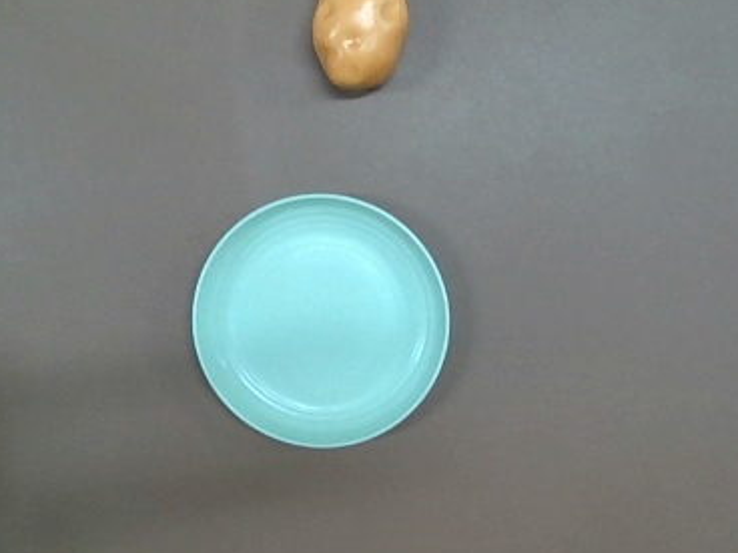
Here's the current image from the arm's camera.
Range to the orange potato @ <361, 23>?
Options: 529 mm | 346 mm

529 mm

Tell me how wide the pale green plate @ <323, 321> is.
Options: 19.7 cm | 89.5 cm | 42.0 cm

19.7 cm

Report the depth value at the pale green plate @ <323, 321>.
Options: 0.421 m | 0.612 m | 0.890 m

0.612 m

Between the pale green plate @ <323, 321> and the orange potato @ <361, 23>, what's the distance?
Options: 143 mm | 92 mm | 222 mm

222 mm

